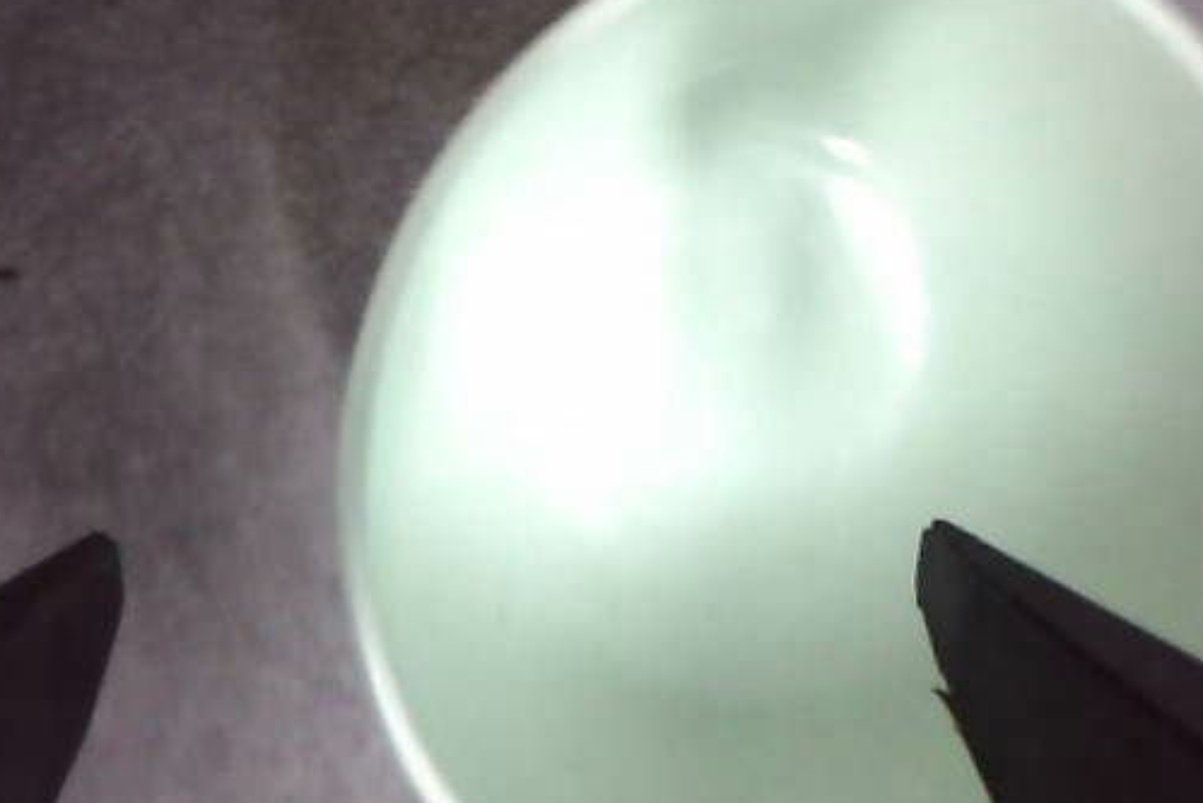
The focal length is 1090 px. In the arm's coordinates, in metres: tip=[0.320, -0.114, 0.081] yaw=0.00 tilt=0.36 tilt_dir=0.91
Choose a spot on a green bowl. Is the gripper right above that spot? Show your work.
Green bowl: at (857, 232)
Going straight down, the gripper lands at: (476, 483)
Offset right in the image ≈ 0.073 m
Offset up in the image ≈ 0.035 m
Image right, in the arm's axes = (cos(yaw), sin(yaw)) = (cos(0.00), sin(0.00)) = (1.000, 0.000)
Image up, in the arm's axes = (-sin(yaw), cos(yaw)) = (0.000, 1.000)
Move = offset right × image right + offset up × image up = 0.073 × (1.000, 0.000) + 0.035 × (0.000, 1.000) = (0.073, 0.035) m
Target = tip + move = (0.320, -0.114) + (0.073, 0.035) = (0.393, -0.079) m
Length of the move = √(0.073² + 0.035²) = 0.081 m
Lined up (within 0.02 m)? 0.081 ≥ 0.02, so no
